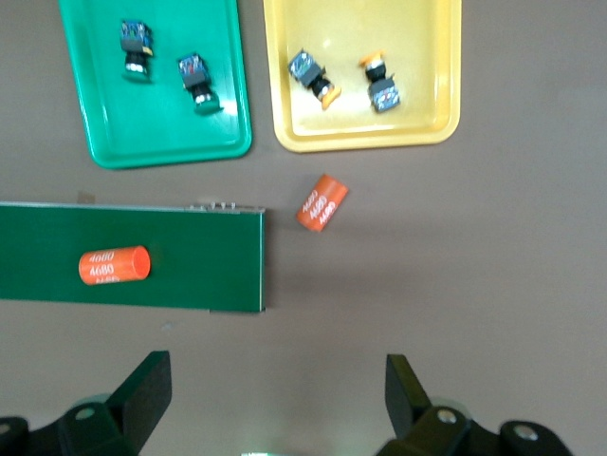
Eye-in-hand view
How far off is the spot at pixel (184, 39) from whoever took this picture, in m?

0.539 metres.

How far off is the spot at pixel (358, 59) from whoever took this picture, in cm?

53.0 centimetres.

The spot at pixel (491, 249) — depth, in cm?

57.2 centimetres.

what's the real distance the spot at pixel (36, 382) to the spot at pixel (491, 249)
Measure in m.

0.830 metres.

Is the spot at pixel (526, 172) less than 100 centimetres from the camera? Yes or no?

Yes.

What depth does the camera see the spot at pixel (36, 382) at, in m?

0.668 metres.

